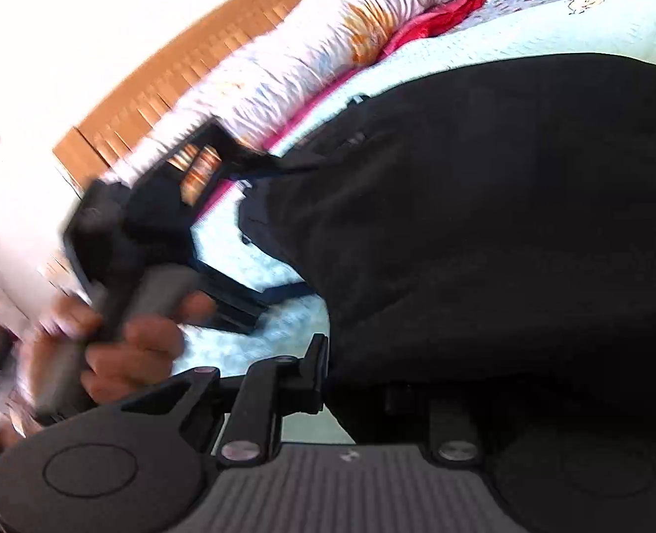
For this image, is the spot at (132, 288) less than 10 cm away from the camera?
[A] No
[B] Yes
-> A
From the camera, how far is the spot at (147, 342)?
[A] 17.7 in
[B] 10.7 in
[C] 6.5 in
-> C
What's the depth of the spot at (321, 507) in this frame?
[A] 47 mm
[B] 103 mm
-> A
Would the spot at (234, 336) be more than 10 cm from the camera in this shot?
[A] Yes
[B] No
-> A
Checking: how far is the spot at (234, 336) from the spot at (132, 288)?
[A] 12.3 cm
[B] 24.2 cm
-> A
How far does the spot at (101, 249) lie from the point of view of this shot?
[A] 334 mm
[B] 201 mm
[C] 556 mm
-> B
